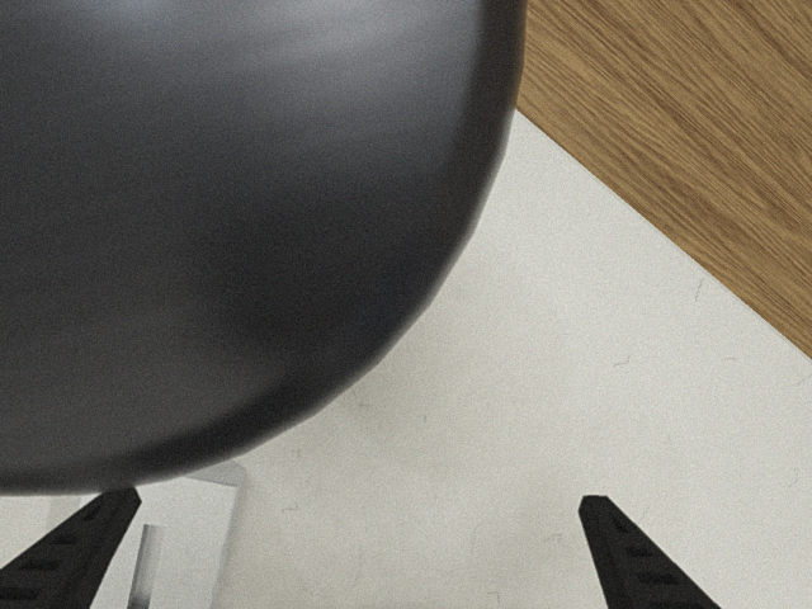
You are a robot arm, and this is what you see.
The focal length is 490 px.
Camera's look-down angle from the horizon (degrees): 80
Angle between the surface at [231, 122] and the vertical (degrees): 90
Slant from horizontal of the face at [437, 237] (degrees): 45
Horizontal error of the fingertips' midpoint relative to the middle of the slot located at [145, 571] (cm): 7.9
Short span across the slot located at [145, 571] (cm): 0.6
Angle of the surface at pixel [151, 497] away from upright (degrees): 90
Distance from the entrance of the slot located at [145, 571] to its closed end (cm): 0.5
